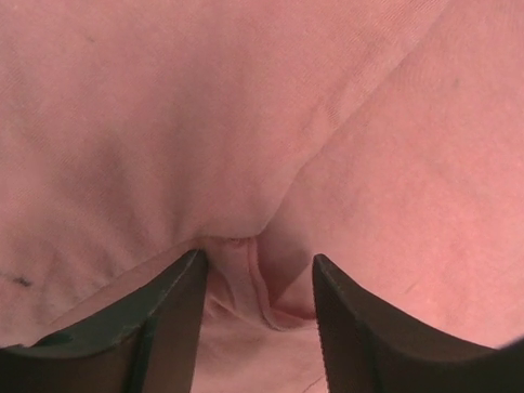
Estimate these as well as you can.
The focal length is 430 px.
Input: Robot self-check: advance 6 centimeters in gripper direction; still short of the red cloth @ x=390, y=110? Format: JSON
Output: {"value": false}
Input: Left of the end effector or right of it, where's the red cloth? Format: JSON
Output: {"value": "right"}
